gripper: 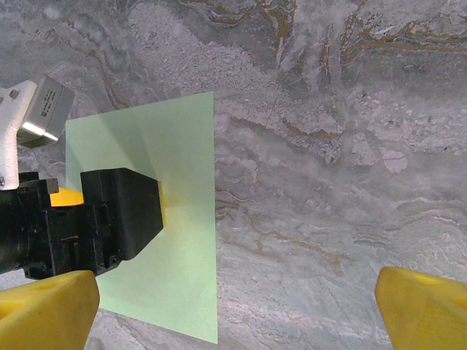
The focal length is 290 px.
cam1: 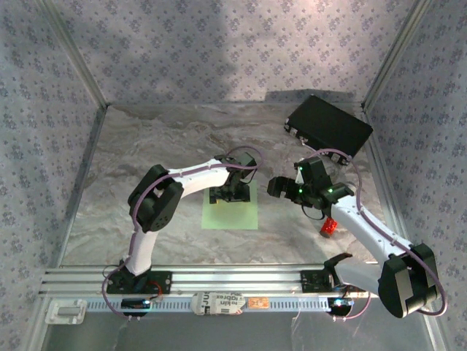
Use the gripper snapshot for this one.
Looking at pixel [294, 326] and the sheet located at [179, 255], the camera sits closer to pixel [294, 326].
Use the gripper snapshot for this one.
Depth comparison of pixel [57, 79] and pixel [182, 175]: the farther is pixel [57, 79].
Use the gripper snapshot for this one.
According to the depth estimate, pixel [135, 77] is 26.4 centimetres from the camera.
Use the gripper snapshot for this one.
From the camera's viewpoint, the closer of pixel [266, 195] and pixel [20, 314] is pixel [20, 314].
